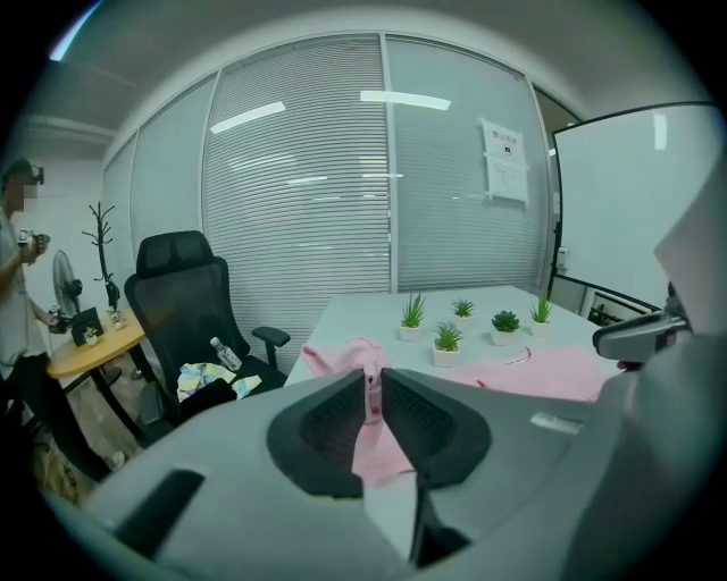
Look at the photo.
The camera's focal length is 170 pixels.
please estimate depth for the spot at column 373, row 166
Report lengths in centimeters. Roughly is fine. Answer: about 71 centimeters
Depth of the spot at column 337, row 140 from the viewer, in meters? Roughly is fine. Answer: about 0.66 meters
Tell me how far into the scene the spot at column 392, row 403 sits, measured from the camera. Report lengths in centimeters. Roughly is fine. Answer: about 9 centimeters
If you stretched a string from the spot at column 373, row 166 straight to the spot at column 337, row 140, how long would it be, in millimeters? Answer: about 219 millimeters
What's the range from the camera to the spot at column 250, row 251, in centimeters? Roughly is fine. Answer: about 81 centimeters
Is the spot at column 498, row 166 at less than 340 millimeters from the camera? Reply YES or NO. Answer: NO
